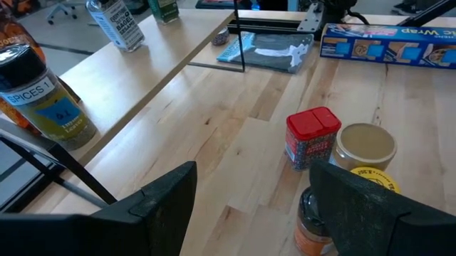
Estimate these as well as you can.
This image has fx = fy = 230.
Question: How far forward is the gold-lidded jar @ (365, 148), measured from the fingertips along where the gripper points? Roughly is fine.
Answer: 13 cm

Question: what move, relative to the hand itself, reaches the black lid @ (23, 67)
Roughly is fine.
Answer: Left 18 cm; up 4 cm; forward 10 cm

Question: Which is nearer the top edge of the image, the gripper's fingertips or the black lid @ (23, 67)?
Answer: The black lid @ (23, 67)

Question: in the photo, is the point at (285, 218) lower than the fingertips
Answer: Yes

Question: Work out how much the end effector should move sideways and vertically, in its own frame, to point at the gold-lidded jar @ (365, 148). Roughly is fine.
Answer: Right 13 cm; down 5 cm

